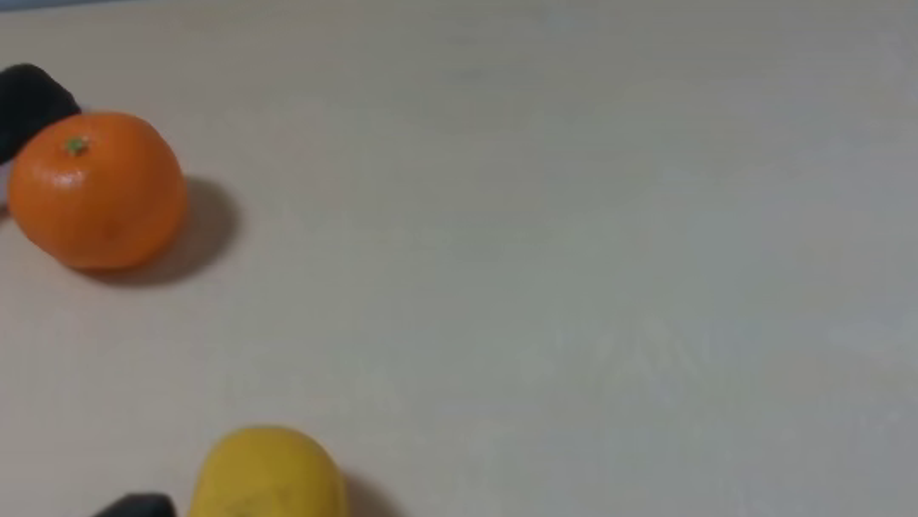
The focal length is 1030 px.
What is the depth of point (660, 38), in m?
0.625
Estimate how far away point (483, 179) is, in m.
0.542
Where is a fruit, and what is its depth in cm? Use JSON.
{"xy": [96, 186], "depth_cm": 45.9}
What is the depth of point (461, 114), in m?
0.575
